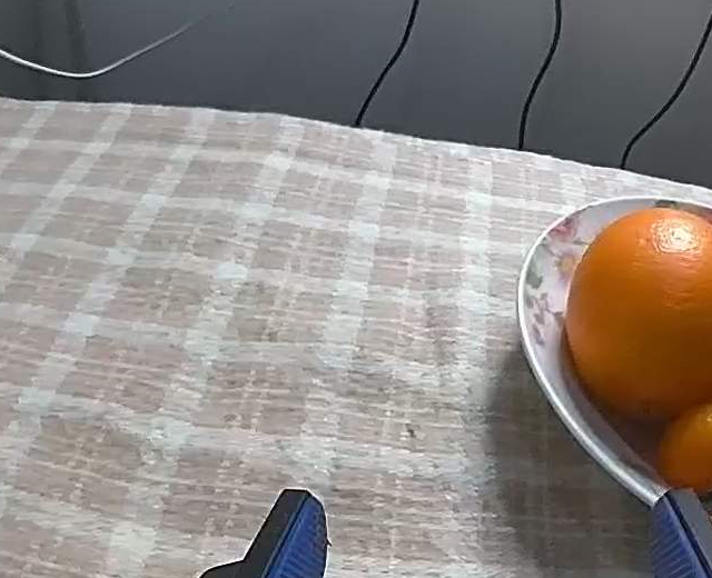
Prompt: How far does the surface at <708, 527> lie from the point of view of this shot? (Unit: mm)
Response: Approx. 92 millimetres.

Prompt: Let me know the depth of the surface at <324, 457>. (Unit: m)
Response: Approx. 0.210 metres.

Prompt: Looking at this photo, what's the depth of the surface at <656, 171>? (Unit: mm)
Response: Approx. 494 millimetres.

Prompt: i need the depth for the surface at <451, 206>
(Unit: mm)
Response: Approx. 317 millimetres.

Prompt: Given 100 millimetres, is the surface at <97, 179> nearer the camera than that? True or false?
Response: False.

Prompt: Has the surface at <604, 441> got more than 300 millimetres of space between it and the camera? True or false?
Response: False.

